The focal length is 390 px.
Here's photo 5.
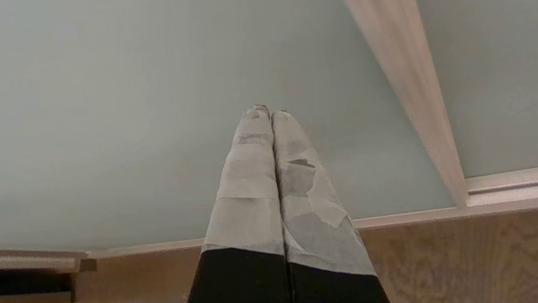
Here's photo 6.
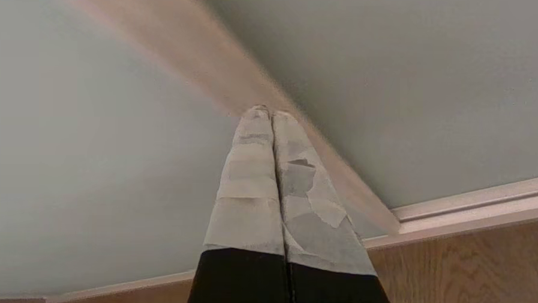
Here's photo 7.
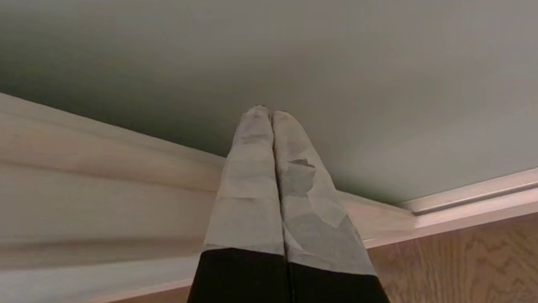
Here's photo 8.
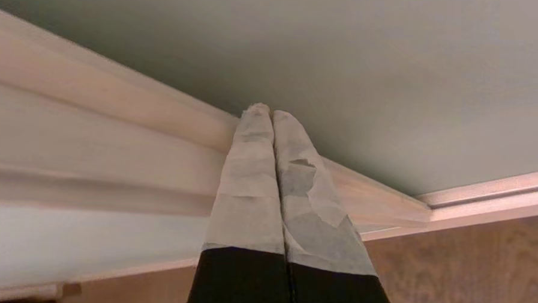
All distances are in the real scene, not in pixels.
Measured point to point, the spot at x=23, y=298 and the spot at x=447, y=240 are 42.2 in apart.
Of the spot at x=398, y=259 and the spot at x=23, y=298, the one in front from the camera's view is the spot at x=398, y=259.
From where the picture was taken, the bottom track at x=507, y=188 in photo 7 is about 23.1 in away.
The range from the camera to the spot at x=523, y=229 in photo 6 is 28.3 in.
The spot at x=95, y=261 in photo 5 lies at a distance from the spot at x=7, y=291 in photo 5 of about 9.7 in.
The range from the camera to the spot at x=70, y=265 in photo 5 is 41.3 in.
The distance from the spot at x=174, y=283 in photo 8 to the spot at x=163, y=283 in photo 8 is 1.3 in.
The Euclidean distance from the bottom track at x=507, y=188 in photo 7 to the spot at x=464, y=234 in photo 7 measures 4.5 in.
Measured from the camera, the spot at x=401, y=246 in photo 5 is 30.0 in away.
